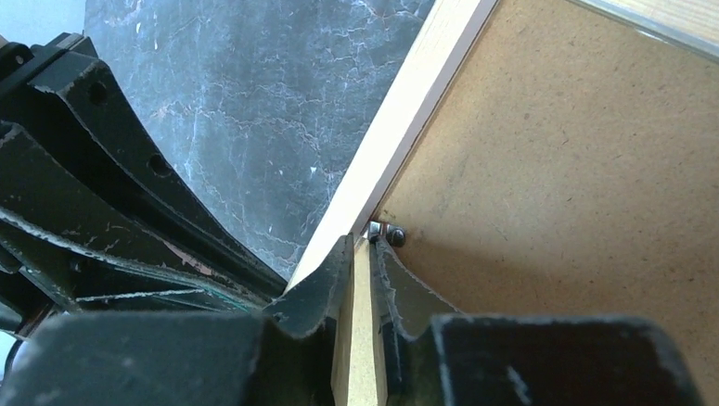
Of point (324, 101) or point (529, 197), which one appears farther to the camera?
point (324, 101)

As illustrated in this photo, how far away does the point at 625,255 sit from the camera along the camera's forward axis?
4.00 inches

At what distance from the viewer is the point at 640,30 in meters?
0.097

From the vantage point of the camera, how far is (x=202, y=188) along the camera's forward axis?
27.6 centimetres

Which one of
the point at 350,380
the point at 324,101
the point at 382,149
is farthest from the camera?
the point at 324,101

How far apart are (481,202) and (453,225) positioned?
13mm

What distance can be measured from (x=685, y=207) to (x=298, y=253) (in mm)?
159

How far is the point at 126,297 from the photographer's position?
16.4 cm

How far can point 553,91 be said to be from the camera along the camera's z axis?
11.1 cm

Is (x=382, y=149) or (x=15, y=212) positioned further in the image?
(x=382, y=149)

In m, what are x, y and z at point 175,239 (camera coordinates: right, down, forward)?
(-0.070, 0.014, 0.155)

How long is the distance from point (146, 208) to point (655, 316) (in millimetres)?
162

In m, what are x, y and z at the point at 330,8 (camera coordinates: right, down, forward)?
(-0.013, -0.090, 0.184)

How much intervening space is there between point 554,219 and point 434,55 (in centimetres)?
6.5

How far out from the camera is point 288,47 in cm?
20.6

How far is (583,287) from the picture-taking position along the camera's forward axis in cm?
10.8

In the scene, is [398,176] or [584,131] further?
[398,176]

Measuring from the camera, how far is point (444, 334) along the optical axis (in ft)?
0.117

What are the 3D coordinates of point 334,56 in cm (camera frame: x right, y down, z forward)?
(-1.1, -6.8, 18.3)

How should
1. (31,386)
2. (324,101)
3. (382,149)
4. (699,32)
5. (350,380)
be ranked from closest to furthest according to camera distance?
(31,386) → (699,32) → (382,149) → (350,380) → (324,101)

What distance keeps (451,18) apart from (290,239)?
5.17 inches

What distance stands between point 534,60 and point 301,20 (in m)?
0.127

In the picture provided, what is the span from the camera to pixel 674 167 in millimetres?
95
